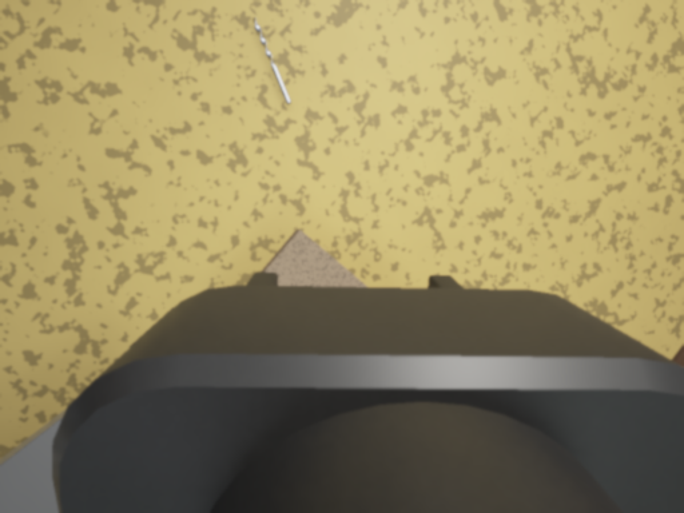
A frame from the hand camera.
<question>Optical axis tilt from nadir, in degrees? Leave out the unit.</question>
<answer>11</answer>
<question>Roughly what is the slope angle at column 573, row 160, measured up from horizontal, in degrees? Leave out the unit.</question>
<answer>0</answer>
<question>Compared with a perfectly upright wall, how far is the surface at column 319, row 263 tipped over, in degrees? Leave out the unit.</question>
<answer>90</answer>
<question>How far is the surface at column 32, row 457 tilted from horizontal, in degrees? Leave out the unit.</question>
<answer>0</answer>
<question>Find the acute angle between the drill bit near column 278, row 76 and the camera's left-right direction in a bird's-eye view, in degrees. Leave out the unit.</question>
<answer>67</answer>
